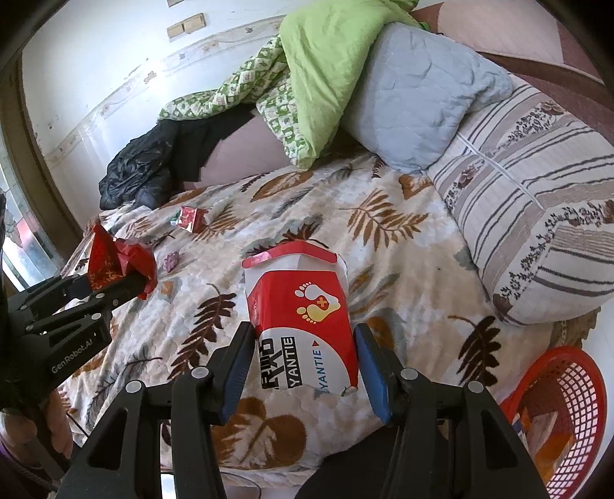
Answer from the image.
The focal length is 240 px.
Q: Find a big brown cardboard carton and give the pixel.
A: can't see any big brown cardboard carton
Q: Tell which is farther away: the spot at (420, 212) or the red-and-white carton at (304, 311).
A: the spot at (420, 212)
